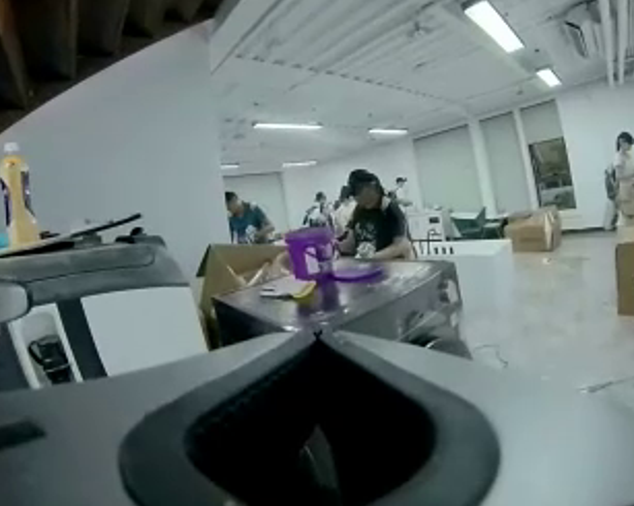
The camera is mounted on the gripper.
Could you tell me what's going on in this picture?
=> A wide-angle view shows a bright white room where a person in a dark cap and dark T-shirt stands behind a shiny dark surface holding a purple container, with other people in the background.
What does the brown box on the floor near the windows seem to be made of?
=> Cardboard
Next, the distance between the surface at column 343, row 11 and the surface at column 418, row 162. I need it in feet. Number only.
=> 11.8
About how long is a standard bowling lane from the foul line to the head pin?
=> It is about 18.3 metres, or 60 feet, long.
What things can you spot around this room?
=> There are several people, cardboard boxes, a purple container, a bottle of yellowish liquid, ceiling lights and windows.
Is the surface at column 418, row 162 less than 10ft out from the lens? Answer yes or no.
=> No.
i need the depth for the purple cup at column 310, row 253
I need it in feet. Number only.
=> 3.3
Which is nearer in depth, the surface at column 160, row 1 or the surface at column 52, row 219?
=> surface at column 160, row 1
